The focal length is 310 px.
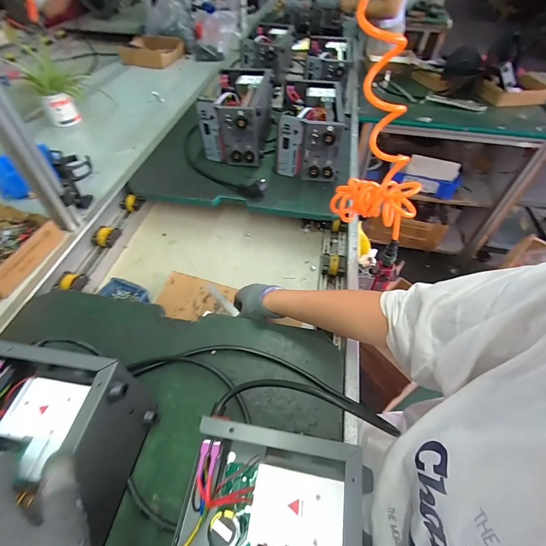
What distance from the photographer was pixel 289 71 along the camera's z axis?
140.6cm

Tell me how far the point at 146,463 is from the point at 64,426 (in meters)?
0.155

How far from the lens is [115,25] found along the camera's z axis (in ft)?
6.262

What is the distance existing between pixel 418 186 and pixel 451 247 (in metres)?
1.287

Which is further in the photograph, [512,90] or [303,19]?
[303,19]

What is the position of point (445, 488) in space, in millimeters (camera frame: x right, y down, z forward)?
(139, 174, 248)

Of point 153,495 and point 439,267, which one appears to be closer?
point 153,495

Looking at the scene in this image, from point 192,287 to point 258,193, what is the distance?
0.287 m

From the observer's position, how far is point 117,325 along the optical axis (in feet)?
1.772

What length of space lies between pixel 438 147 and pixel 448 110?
6.79 inches

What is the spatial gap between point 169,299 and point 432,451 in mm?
554

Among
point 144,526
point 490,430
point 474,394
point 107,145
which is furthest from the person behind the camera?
point 107,145

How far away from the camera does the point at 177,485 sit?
40.3cm

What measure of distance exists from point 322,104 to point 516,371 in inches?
31.89

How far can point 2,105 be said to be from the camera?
51.1 centimetres

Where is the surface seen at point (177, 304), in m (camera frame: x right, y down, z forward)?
(-0.209, 0.069, 0.671)

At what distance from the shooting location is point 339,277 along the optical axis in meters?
0.686

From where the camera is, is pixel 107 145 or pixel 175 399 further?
pixel 107 145

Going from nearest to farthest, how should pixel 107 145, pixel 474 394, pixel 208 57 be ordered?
pixel 474 394 → pixel 107 145 → pixel 208 57

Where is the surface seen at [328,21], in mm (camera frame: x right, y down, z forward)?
(334, -1500, 1829)

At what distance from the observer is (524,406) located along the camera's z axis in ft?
0.711

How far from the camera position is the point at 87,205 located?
758 millimetres

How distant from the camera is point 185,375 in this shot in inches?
19.08
